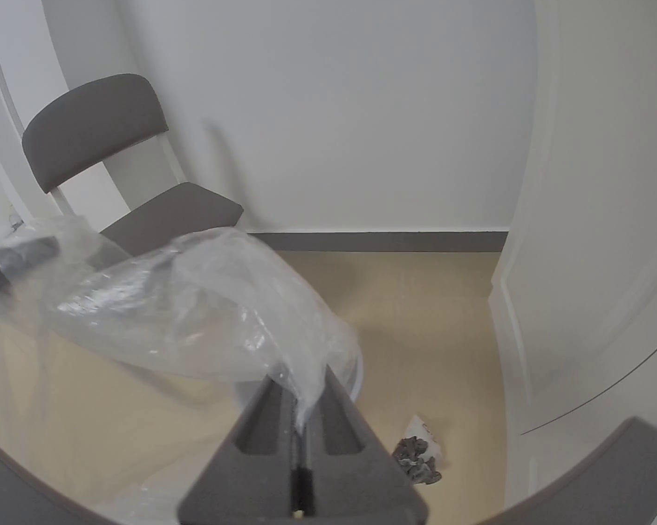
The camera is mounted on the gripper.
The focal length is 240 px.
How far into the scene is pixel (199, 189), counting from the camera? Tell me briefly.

It's roughly 51.1 cm from the lens.

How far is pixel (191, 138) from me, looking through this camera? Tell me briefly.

Around 68.9 cm.

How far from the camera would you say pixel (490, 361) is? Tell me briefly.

It's about 54.2 cm away.

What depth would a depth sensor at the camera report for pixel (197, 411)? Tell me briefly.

About 54.8 cm from the camera.

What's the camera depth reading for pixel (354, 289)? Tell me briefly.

About 79.1 cm.

